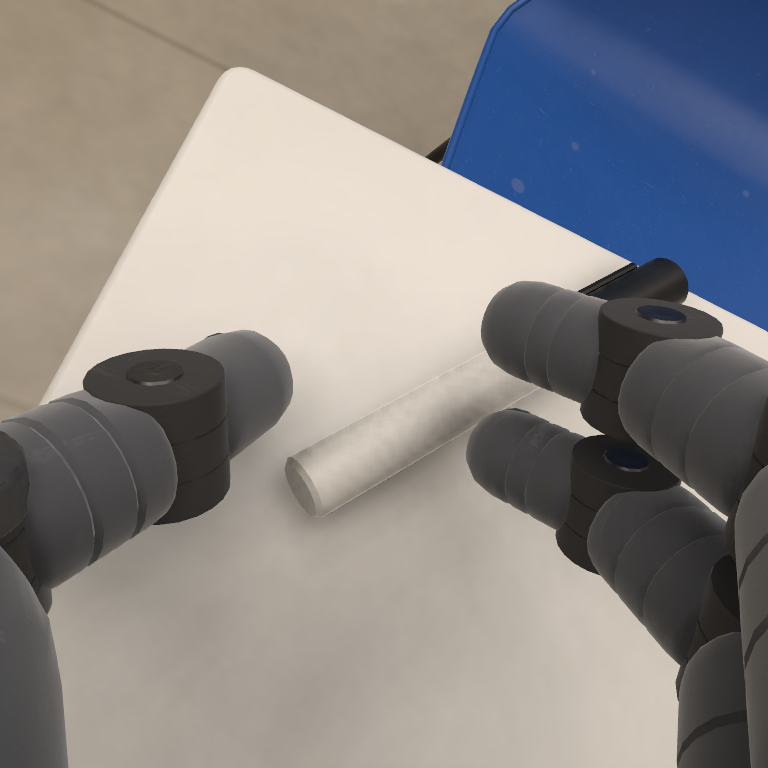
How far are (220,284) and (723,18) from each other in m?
0.66

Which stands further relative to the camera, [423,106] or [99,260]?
[423,106]

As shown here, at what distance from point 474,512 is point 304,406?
0.05 meters

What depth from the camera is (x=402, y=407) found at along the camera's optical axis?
16.8cm

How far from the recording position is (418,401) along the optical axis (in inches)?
6.66

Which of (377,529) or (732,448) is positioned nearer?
(732,448)

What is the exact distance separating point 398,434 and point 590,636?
77 mm

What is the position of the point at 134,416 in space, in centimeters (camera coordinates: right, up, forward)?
(-4.0, -0.5, 11.2)

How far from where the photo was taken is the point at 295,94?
0.20 m

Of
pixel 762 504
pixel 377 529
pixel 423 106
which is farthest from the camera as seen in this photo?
pixel 423 106

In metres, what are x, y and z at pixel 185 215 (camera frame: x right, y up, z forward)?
(-0.052, 0.044, 0.180)

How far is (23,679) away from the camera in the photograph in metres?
0.07

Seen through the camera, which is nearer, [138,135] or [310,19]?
[138,135]

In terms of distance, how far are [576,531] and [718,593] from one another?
38 millimetres

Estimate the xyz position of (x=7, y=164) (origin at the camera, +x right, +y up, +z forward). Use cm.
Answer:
(-49.7, 29.0, 91.5)

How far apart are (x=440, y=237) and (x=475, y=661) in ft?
0.38

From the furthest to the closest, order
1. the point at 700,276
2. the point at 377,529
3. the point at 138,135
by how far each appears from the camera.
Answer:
the point at 138,135 > the point at 700,276 > the point at 377,529

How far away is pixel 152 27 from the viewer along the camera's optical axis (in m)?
1.05

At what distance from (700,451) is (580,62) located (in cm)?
64.2

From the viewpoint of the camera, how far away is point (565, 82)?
25.17 inches

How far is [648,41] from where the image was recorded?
656 mm

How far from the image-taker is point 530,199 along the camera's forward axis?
0.58 metres

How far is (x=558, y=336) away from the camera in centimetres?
13.0
